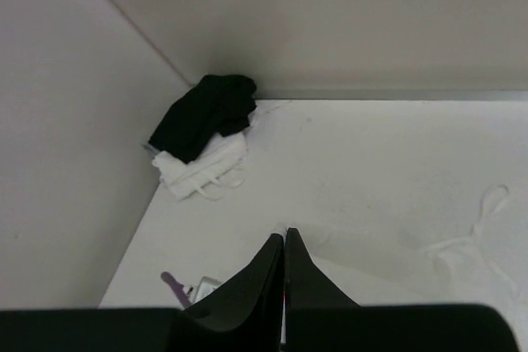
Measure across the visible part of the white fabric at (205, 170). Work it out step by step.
Physical span ≈ 16.1 cm
Endpoints: (164, 183), (242, 159)
Span in pixels = sqrt((242 - 164)^2 + (183 - 159)^2) = 82 px
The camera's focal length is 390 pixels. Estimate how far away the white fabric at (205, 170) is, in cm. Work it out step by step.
Distance = focal length * physical span / span in pixels = 390 * 16.1 / 82 = 76.6 cm
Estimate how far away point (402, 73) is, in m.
0.641
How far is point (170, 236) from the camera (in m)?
0.732
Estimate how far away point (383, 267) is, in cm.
53.2
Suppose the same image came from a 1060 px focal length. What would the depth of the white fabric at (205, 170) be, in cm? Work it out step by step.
Distance = focal length * physical span / span in pixels = 1060 * 16.1 / 82 = 208.1 cm
